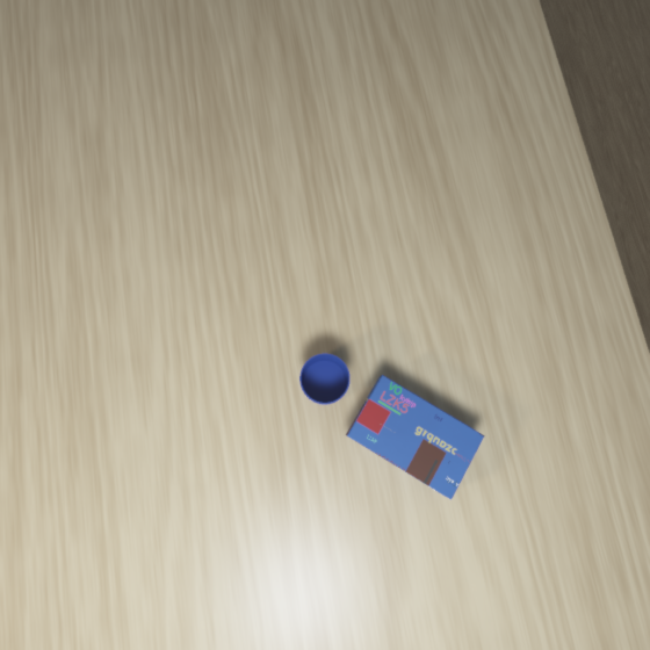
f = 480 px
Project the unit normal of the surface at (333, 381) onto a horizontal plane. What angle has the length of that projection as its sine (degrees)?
0°.
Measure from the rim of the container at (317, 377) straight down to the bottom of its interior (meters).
0.030 m.
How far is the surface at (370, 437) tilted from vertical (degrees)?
90°.
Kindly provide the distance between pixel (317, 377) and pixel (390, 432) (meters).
0.080 m.
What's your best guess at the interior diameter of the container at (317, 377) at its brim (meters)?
0.039 m.
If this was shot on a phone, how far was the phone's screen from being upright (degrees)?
78°.
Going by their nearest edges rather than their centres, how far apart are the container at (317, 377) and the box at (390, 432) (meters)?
0.018 m.
